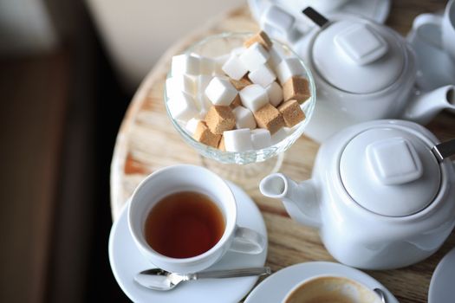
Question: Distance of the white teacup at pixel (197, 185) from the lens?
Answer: 572 millimeters

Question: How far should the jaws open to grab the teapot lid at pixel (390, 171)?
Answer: 73 millimeters

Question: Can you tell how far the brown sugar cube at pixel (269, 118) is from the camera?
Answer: 565 millimeters

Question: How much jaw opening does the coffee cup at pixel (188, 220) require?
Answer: 83 millimeters

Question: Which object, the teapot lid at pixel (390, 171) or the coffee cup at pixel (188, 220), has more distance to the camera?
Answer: the coffee cup

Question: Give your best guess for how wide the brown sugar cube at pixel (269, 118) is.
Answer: 19 millimeters

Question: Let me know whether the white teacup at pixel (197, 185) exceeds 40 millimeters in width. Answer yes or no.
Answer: yes

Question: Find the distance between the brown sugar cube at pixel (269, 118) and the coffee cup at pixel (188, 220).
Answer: 106 millimeters

